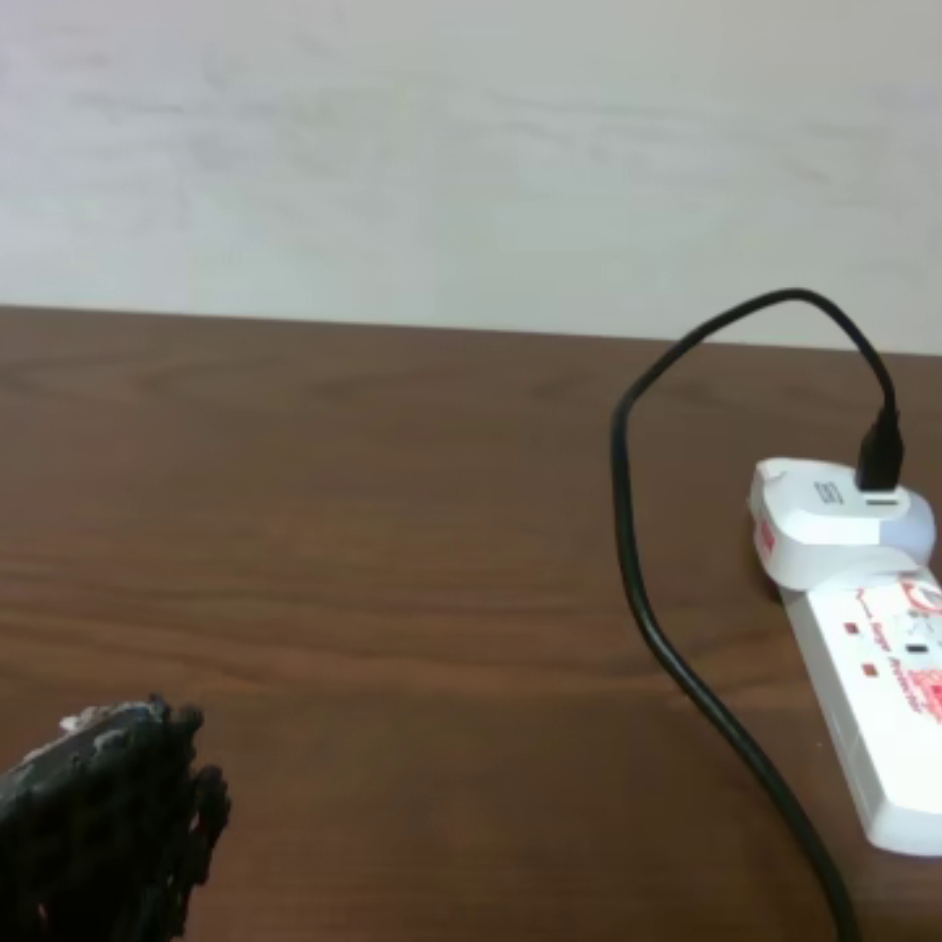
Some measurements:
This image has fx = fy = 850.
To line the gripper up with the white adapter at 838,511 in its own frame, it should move 9.7 cm right and 8.7 cm down.
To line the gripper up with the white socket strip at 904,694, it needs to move 10.9 cm right.
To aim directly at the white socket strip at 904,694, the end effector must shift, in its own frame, down.
